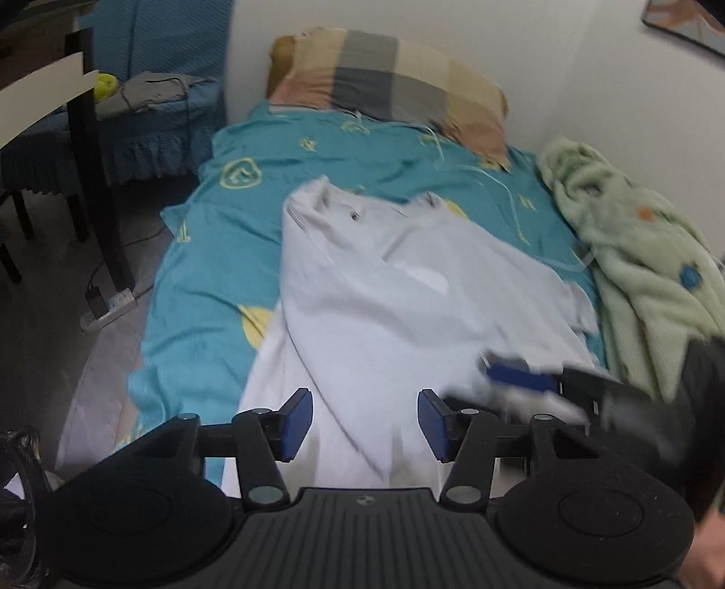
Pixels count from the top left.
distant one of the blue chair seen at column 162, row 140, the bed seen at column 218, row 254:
The blue chair
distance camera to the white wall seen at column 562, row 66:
0.935 m
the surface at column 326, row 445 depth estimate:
0.255 m
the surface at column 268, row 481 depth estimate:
0.064 m
